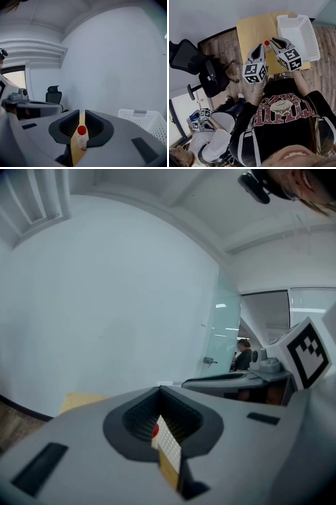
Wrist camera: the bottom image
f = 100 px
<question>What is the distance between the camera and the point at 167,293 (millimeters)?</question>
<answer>917</answer>
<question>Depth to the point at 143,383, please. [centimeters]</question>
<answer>88.3</answer>
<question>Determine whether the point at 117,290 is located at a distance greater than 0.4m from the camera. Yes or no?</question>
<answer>yes</answer>
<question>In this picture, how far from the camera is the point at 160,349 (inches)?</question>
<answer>37.1</answer>
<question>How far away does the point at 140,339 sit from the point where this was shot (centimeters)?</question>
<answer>82.9</answer>
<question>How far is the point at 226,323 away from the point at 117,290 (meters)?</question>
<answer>1.435</answer>
